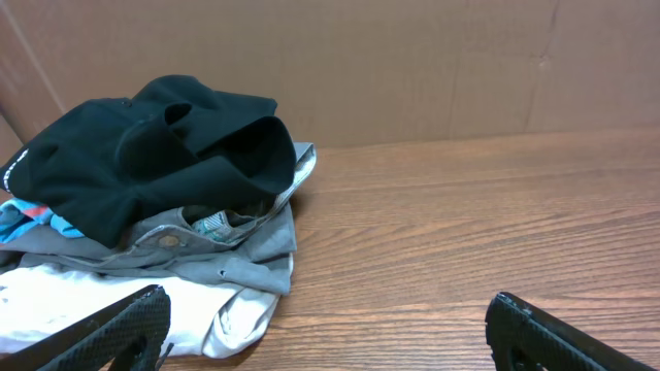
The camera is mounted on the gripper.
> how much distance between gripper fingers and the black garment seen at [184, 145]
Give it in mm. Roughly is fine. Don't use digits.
Two hundred thirty-five millimetres.
